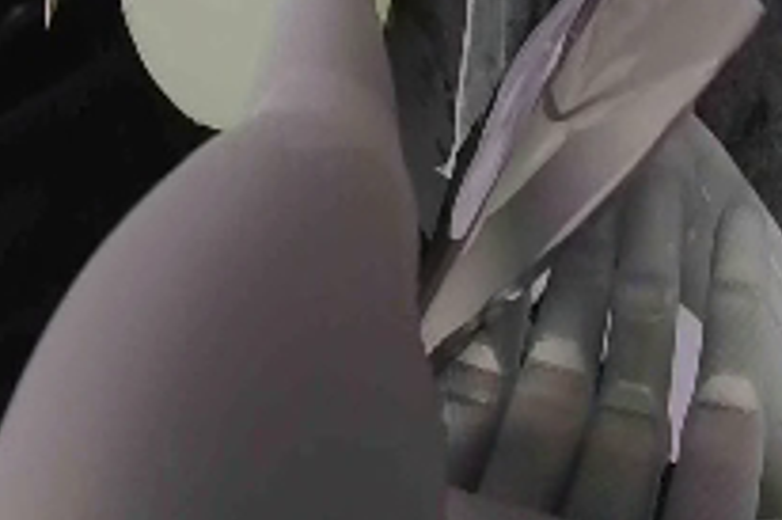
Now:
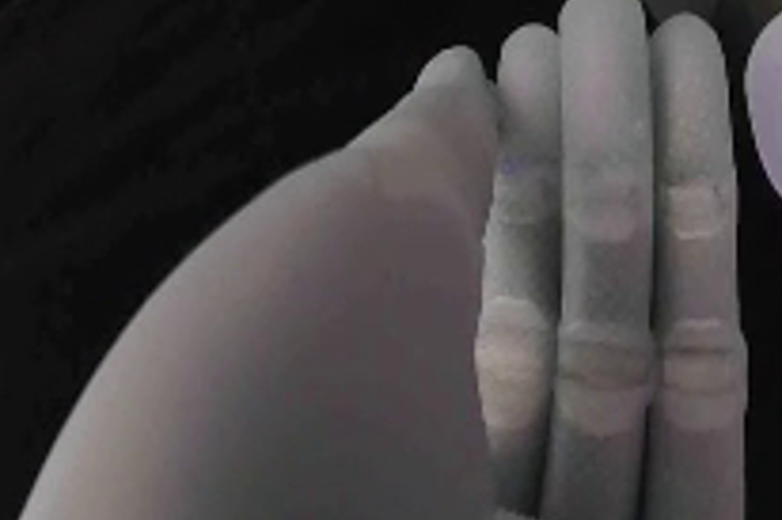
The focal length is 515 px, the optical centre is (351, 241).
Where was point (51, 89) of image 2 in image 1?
out of view
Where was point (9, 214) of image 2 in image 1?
out of view
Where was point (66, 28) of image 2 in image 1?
out of view
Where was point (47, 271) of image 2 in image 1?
out of view
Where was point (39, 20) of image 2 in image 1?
out of view
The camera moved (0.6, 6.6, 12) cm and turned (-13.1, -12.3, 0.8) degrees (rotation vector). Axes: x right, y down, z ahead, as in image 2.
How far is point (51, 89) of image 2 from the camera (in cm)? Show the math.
In image 1: out of view, so can't triangulate
Estimated depth ≈ 89.6 cm
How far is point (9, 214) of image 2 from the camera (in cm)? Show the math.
In image 1: out of view, so can't triangulate
Estimated depth ≈ 85.7 cm
